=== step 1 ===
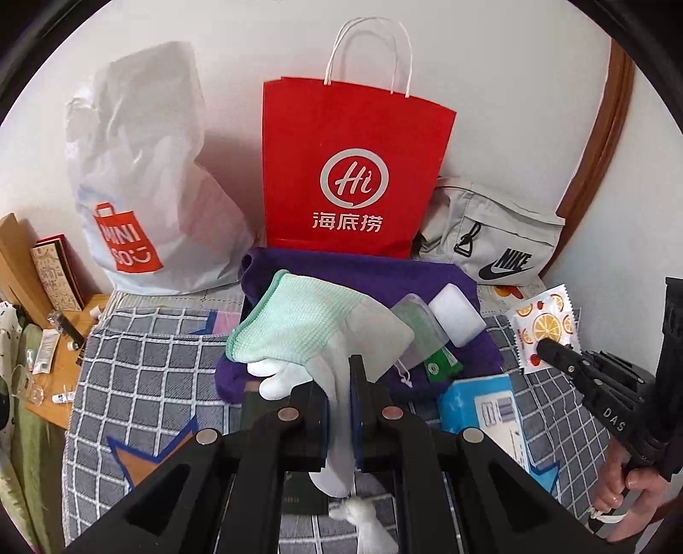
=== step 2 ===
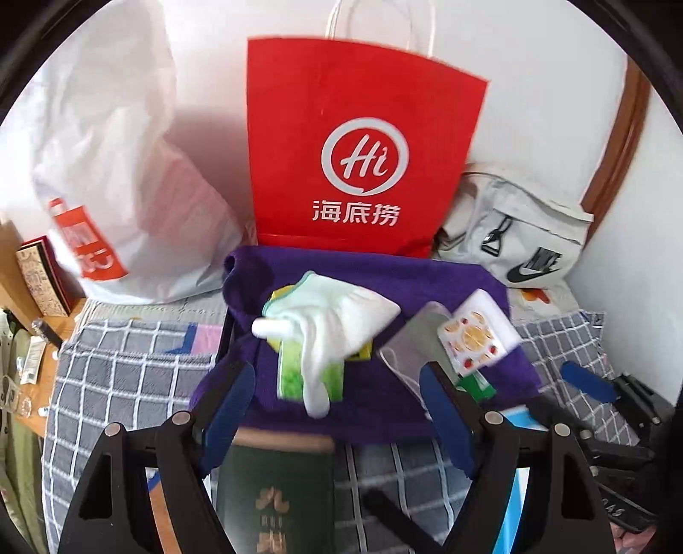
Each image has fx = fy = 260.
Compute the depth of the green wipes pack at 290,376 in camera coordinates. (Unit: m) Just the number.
0.207
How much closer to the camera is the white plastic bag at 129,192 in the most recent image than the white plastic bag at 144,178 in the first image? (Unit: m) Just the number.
0.042
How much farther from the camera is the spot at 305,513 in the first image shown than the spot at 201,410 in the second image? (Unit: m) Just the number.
0.081
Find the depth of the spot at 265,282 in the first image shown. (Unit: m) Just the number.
0.347
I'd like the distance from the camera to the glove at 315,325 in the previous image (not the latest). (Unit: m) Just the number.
0.122
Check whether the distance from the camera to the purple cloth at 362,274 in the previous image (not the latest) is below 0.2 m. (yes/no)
No
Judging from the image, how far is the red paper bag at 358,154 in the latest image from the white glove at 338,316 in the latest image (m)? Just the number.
0.154
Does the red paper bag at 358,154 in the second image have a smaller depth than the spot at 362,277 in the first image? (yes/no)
Yes
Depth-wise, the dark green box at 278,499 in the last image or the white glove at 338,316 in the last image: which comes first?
dark green box
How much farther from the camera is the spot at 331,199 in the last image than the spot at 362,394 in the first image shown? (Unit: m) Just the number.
0.179
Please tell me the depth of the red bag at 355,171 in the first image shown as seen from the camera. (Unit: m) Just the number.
0.294
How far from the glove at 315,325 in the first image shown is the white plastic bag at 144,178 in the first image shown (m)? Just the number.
0.220
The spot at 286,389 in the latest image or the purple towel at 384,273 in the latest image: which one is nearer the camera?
spot at 286,389 in the latest image
